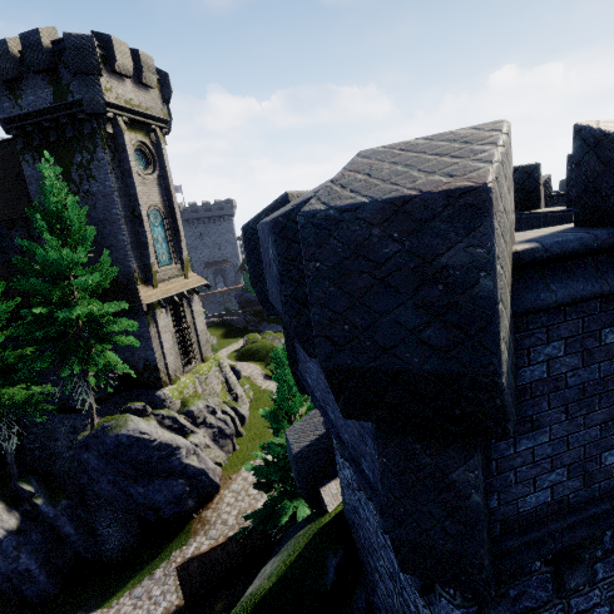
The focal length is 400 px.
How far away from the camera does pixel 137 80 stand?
83.1 ft

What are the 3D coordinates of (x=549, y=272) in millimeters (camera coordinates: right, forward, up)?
(1972, 3105, 280)

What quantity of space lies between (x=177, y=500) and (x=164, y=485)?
3.94 feet

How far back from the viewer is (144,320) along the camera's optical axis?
2538 cm

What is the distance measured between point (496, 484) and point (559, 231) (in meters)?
2.38

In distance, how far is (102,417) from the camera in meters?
24.5

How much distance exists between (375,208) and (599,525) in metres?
3.92

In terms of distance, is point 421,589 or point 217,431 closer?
point 421,589

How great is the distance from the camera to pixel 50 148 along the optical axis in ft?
80.0

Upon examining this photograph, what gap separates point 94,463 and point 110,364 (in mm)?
5421

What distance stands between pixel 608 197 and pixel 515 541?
3179 millimetres

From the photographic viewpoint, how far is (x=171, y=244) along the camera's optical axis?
2797cm

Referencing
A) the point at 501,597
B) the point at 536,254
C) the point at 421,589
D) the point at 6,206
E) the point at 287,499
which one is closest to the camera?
the point at 536,254

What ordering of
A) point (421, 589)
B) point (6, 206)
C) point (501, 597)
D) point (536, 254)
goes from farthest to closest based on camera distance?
point (6, 206)
point (421, 589)
point (501, 597)
point (536, 254)

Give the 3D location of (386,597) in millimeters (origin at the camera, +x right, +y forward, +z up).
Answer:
(1368, 6748, -4922)

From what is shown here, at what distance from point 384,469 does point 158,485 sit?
21.9m

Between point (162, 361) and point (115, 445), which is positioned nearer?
point (115, 445)

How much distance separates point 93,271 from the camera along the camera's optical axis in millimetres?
19850

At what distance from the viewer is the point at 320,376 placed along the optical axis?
6.22m

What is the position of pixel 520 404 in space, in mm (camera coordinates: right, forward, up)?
(1782, 3208, -808)

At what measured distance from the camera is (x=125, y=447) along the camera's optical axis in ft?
69.2

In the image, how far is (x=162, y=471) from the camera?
2217 centimetres
